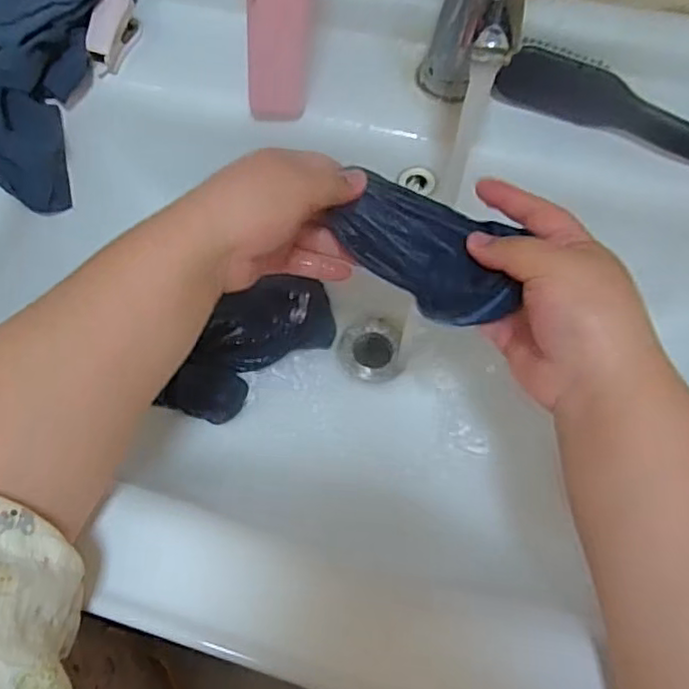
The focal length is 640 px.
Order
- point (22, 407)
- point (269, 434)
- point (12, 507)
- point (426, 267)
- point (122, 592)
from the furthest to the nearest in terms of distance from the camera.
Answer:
point (269, 434), point (426, 267), point (122, 592), point (22, 407), point (12, 507)

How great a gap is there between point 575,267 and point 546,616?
0.655ft

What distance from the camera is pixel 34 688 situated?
0.230 m

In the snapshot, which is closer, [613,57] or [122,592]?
[122,592]

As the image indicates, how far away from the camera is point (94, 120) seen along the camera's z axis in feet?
1.595

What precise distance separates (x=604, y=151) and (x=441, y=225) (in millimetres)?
173

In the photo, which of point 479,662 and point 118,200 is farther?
point 118,200

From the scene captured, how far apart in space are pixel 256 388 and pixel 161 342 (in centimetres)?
19.7

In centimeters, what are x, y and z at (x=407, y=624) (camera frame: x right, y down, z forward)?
(3.2, 16.1, 37.4)

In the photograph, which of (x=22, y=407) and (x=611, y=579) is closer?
(x=22, y=407)

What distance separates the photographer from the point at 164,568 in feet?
1.116

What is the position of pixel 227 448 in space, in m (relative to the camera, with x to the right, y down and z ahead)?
(-0.092, 0.080, 0.474)

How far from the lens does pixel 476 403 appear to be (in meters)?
0.537

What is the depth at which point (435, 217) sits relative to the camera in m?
0.406

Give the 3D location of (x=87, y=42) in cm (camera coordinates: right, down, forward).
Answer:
(-19.7, -22.8, 46.0)

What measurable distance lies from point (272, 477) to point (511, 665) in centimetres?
19.4

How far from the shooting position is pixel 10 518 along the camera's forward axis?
24.4 centimetres

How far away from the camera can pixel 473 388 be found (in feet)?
1.776

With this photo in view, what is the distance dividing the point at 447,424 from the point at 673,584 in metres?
0.243

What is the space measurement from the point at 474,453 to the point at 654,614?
0.734 feet

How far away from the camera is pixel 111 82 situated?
485 millimetres

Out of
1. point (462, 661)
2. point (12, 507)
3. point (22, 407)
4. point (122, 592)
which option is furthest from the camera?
point (462, 661)

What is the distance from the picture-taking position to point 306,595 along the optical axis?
0.372m
